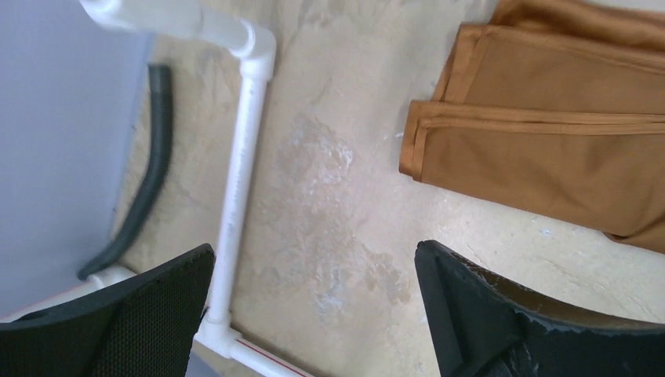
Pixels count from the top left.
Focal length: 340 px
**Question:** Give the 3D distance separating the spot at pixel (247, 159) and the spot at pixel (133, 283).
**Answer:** Approx. 28.0cm.

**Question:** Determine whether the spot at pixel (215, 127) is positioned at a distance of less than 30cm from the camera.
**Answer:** No.

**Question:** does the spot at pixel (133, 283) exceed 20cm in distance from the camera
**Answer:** No.

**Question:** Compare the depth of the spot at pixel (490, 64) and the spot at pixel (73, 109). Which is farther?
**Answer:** The spot at pixel (73, 109).

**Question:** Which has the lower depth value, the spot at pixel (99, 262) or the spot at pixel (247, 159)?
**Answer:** The spot at pixel (247, 159).

